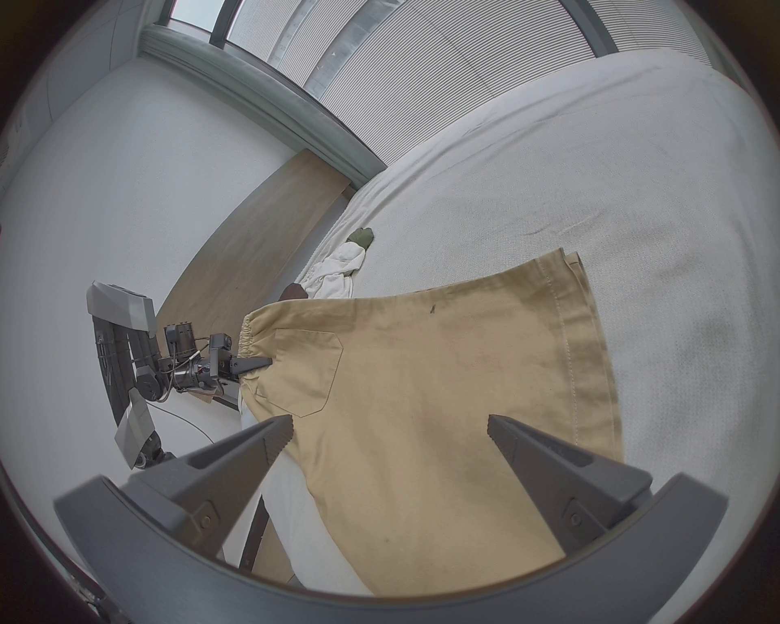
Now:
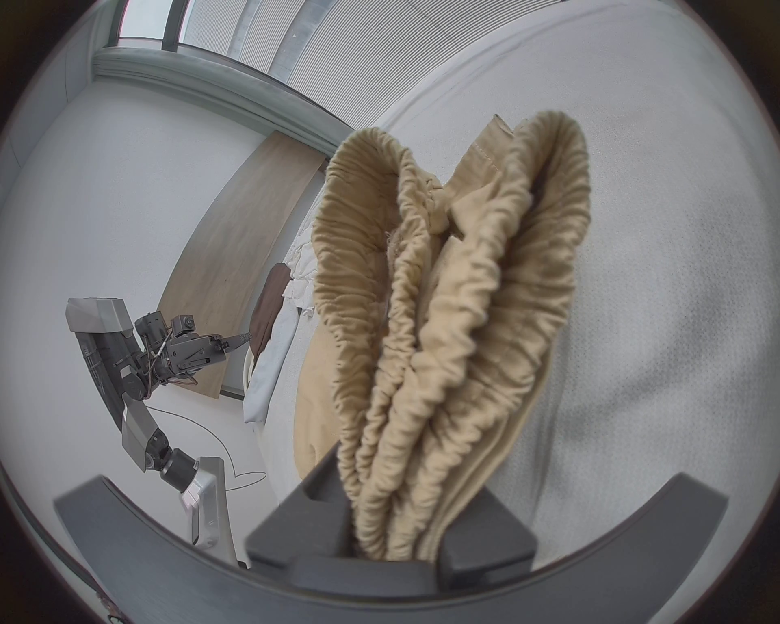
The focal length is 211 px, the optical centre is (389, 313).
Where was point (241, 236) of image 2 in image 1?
[258, 248]
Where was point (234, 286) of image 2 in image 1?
[244, 295]
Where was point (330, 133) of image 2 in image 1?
[358, 161]
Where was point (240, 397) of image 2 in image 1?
[234, 407]
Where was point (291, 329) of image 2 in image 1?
hidden
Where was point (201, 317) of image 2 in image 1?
[206, 321]
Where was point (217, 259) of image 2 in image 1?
[231, 266]
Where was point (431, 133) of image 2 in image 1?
[465, 195]
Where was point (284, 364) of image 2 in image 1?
hidden
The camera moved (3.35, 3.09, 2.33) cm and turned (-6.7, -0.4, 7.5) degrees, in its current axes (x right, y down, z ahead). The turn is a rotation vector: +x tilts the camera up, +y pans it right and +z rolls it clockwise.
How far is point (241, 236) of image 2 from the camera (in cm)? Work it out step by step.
Same point in image 1: (258, 248)
Lens distortion: too large to triangulate
Depth ≈ 85.3 cm
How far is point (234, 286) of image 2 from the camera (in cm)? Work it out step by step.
Same point in image 1: (244, 295)
Lens distortion: too large to triangulate
Depth ≈ 82.3 cm
